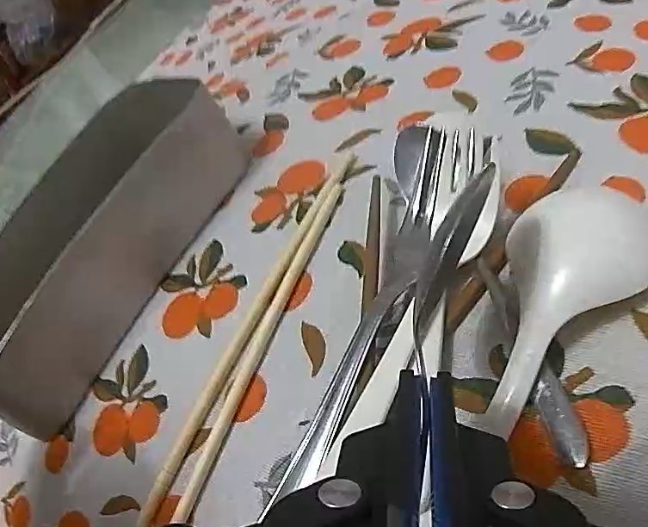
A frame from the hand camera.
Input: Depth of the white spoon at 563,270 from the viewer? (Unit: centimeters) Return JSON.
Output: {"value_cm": 14.6}
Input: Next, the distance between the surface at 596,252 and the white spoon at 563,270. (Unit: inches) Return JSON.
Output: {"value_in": 0.5}
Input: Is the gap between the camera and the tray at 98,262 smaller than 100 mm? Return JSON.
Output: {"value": false}
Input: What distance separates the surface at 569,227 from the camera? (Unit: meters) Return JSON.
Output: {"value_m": 0.150}
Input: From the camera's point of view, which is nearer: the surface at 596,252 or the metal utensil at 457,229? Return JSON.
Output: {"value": "surface at 596,252"}
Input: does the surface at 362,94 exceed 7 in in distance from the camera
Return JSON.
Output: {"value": true}
